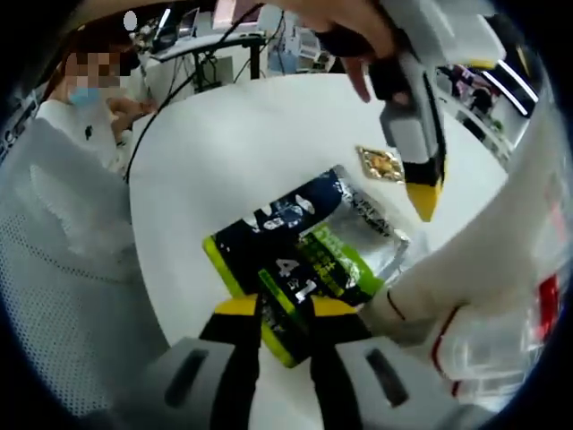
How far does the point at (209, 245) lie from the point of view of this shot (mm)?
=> 140 mm
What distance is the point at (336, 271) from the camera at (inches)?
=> 5.2 in
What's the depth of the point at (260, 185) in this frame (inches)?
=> 7.1 in
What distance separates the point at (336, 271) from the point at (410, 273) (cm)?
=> 5.8 cm
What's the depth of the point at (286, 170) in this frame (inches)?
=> 7.6 in
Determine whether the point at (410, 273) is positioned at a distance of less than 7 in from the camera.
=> yes
